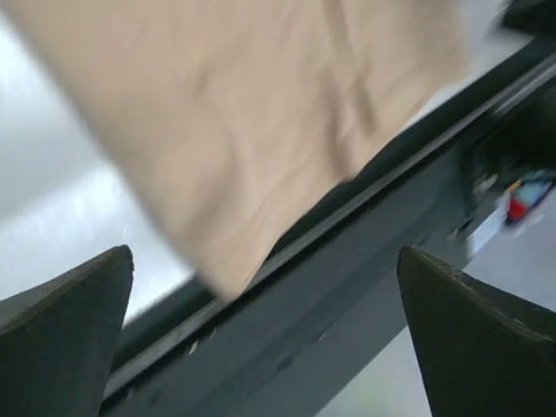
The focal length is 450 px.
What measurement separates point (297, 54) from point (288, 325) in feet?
0.568

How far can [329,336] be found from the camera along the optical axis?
337 millimetres

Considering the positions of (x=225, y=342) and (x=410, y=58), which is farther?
(x=410, y=58)

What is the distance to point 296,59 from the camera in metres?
0.253

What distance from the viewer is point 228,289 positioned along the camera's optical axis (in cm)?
24.9

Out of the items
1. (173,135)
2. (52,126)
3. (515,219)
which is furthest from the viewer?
(515,219)

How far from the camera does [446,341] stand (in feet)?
0.353

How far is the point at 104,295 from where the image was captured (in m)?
0.120

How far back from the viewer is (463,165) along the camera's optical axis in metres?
0.396

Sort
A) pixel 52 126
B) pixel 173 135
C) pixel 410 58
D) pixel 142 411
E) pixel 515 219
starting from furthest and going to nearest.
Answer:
pixel 515 219 > pixel 410 58 > pixel 142 411 > pixel 173 135 > pixel 52 126

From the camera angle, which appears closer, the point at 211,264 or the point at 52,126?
the point at 52,126

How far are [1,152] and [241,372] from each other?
0.625 ft

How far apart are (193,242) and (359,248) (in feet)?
0.461

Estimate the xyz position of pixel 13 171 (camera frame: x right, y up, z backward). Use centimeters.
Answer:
(-10.6, 1.5, -17.7)

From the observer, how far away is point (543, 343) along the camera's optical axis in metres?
0.071

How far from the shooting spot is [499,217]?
466mm

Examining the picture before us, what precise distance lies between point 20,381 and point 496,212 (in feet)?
1.533

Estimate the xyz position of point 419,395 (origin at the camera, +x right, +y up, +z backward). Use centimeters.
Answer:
(14.3, -18.9, -45.7)

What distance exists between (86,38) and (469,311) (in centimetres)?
17.2

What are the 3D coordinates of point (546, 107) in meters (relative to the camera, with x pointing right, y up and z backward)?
(0.255, 0.096, -0.430)

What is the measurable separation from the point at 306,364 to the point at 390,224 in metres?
0.123

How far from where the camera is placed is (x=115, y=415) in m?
0.237
